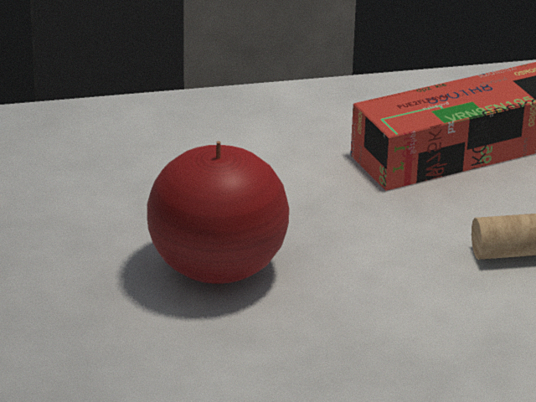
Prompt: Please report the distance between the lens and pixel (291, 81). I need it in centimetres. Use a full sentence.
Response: Pixel (291, 81) is at a depth of 131 cm.

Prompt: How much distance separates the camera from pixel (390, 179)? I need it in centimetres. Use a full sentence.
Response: Measured from the camera, pixel (390, 179) is 119 cm away.

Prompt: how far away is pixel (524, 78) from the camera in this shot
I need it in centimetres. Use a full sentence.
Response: Along the camera's viewing axis, pixel (524, 78) is 124 cm out.

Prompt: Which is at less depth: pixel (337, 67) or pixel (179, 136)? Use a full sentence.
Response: Measured from the camera, the closer of pixel (337, 67) and pixel (179, 136) is pixel (179, 136).

